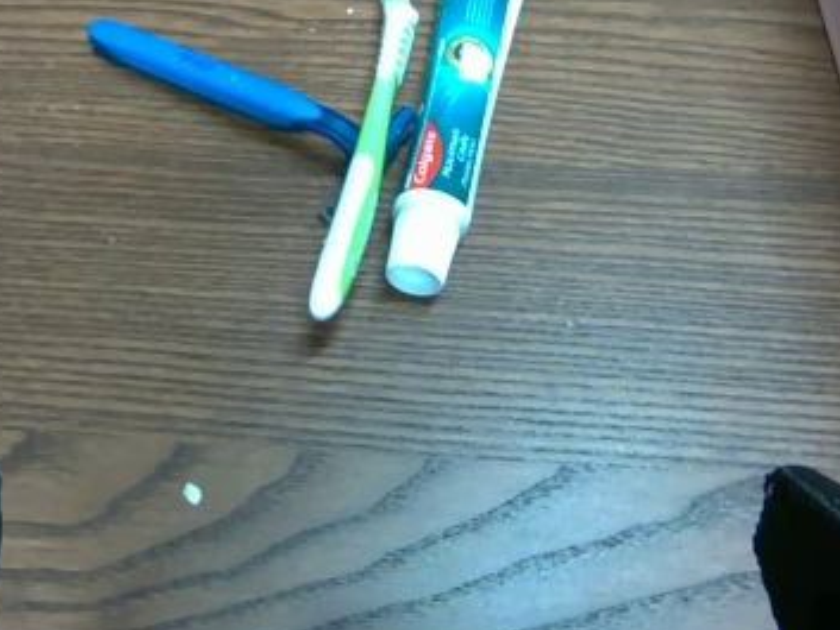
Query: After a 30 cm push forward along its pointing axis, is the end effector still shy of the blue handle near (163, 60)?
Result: Nope.
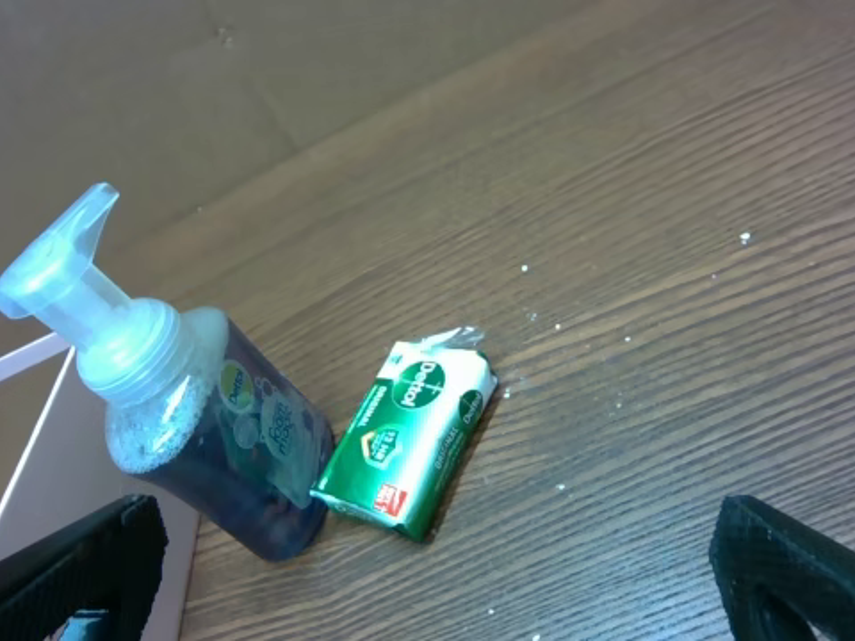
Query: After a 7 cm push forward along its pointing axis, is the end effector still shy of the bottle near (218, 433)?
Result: Yep.
